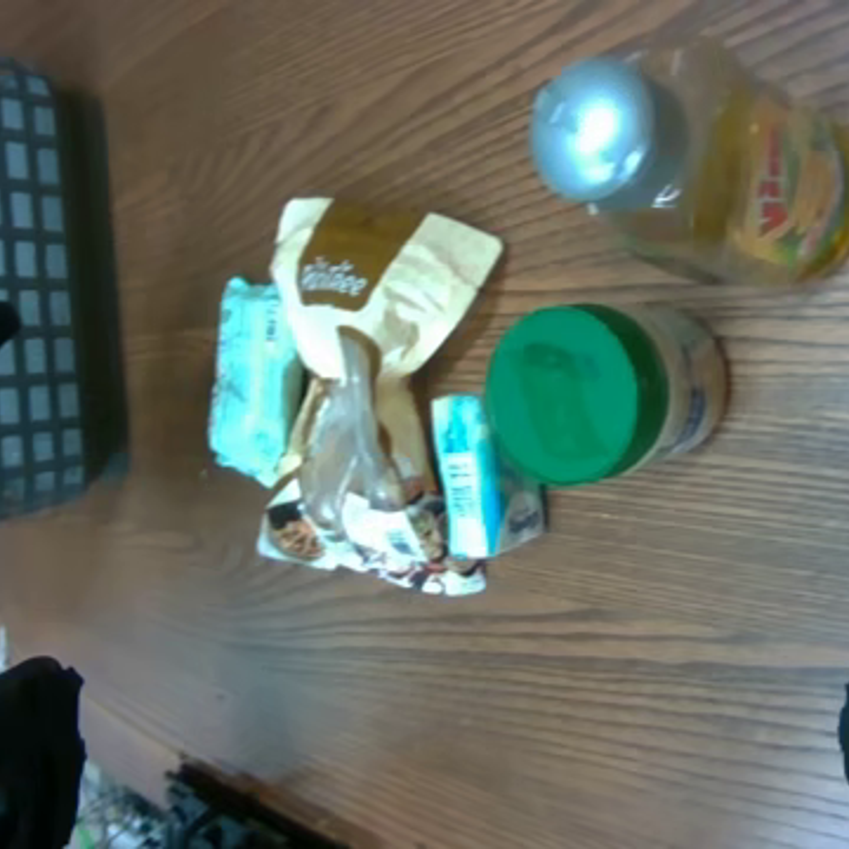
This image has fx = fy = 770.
In this gripper-camera view, which is closer to the fingertips: the green jar or the brown Pantree pouch?
A. the green jar B. the brown Pantree pouch
A

Considering the label and the bottle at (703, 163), which is farther from the gripper's fingertip position?
A. the bottle B. the label
B

